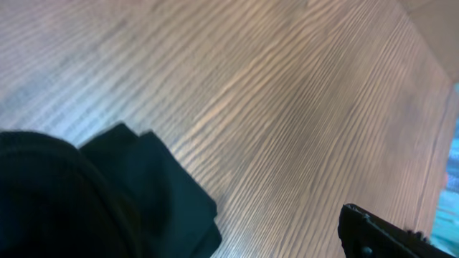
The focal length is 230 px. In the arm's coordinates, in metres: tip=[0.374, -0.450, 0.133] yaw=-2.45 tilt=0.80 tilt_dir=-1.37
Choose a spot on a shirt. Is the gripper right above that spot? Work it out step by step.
Shirt: pixel (154, 189)
Spot straight below the gripper: (168, 197)
Offset right in the picture ~ -0.012 m
Offset up in the picture ~ 0.006 m
Picture right, in the arm's axes = (cos(yaw), sin(yaw)) = (cos(-2.45), sin(-2.45)) = (-0.770, -0.638)
Picture up, in the arm's axes = (-sin(yaw), cos(yaw)) = (0.638, -0.770)
Move = offset right * picture right + offset up * picture up = -0.012 * (-0.770, -0.638) + 0.006 * (0.638, -0.770) = (0.013, 0.003) m
Target = tip + move = (0.374, -0.450) + (0.013, 0.003) = (0.387, -0.447) m
Distance to move = sqrt(0.013**2 + 0.003**2) = 0.013 m
Lined up (within 0.02 m)? 0.013 < 0.02, so yes
